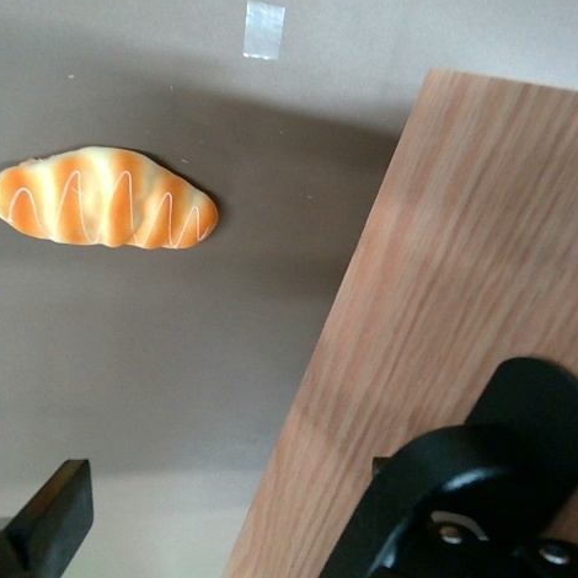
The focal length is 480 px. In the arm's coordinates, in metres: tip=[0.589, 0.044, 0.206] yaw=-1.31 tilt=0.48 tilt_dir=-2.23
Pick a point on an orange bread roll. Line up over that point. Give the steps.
Orange bread roll: pixel (90, 196)
Spot straight below the gripper: (162, 238)
Error right in the image ~ -0.038 m
Error up in the image ~ 0.035 m
Image right, in the arm's axes = (cos(yaw), sin(yaw)) = (cos(-1.31), sin(-1.31)) = (0.258, -0.966)
Image up, in the arm's axes = (-sin(yaw), cos(yaw)) = (0.966, 0.258)
Move = error right * image right + error up * image up = -0.038 * (0.258, -0.966) + 0.035 * (0.966, 0.258) = (0.024, 0.046) m
Target = tip + move = (0.589, 0.044) + (0.024, 0.046) = (0.613, 0.090) m
Length of the move = sqrt(0.024**2 + 0.046**2) = 0.052 m
Lined up already (within 0.02 m)? 0.052 >= 0.02, so no
